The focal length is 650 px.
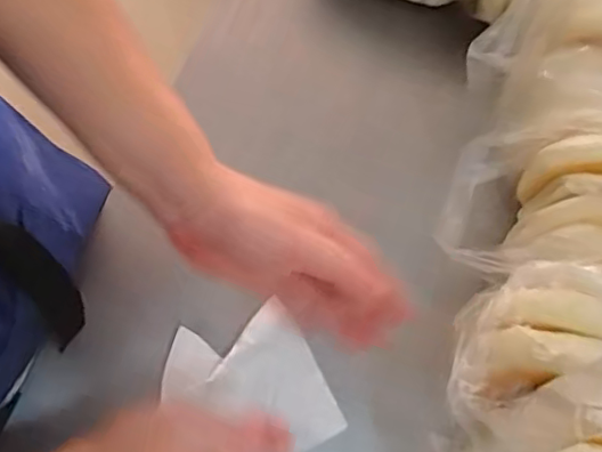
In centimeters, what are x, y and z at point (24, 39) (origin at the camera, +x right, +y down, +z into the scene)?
(-15.8, -10.7, 34.4)

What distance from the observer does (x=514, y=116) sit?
0.523m

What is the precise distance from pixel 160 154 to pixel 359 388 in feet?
0.916

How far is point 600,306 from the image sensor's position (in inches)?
18.27

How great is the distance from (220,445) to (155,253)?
278 millimetres

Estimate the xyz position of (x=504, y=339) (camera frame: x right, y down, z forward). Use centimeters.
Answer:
(13.1, 7.1, 47.0)

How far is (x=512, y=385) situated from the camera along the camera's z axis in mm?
453

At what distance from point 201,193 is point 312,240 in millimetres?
66

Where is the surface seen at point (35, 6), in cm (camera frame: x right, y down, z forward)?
(-15.1, -12.5, 34.0)

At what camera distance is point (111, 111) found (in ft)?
1.177

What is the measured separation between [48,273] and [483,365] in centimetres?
29.7

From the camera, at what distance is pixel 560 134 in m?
0.523

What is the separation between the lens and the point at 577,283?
46.4 centimetres

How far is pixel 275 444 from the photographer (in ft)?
1.115

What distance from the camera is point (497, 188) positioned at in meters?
0.590

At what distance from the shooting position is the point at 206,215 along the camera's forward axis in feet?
1.177

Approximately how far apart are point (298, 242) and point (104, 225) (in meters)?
0.293
